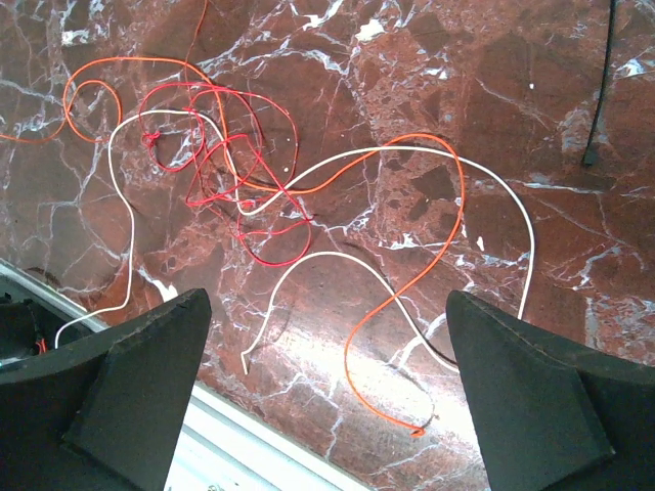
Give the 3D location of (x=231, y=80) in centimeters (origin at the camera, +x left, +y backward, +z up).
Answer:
(8.8, -35.6, 15.0)

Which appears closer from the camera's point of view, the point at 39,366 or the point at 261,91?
the point at 39,366

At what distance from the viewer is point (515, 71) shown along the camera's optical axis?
0.26 m

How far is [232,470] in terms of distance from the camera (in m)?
0.34

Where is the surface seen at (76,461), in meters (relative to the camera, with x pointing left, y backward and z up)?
(0.047, -0.073, -0.039)

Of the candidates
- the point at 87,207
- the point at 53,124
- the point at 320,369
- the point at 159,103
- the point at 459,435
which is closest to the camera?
the point at 459,435

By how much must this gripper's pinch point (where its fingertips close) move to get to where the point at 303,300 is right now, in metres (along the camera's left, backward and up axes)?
(0.016, -0.170, -0.023)

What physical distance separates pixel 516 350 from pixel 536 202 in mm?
183

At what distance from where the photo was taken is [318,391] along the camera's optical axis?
31.1cm

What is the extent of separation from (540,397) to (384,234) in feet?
0.69

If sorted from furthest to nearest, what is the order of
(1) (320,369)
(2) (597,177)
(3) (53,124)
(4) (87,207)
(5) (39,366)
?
(3) (53,124)
(4) (87,207)
(1) (320,369)
(2) (597,177)
(5) (39,366)

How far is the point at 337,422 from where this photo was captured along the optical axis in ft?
0.99

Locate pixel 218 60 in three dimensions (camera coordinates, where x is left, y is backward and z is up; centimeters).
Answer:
(10.2, -36.3, 17.1)

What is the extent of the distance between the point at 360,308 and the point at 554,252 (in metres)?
0.13

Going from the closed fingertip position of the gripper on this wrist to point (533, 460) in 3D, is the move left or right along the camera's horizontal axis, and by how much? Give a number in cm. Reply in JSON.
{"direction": "right", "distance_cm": 5.0}

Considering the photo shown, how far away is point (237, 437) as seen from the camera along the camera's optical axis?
34.0 centimetres

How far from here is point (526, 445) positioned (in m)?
0.09

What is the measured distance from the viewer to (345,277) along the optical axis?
303 millimetres

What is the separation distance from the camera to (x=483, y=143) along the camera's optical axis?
262 millimetres

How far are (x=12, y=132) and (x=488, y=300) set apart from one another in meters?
0.60

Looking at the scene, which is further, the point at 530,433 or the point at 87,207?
the point at 87,207

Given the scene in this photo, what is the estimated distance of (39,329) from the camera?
446 millimetres

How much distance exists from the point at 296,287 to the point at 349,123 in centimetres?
13.4

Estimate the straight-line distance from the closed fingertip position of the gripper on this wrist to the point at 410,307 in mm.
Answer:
148

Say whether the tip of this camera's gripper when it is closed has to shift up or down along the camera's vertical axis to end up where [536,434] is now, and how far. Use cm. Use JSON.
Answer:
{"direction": "down", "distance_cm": 2.2}

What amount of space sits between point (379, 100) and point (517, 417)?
0.819 feet
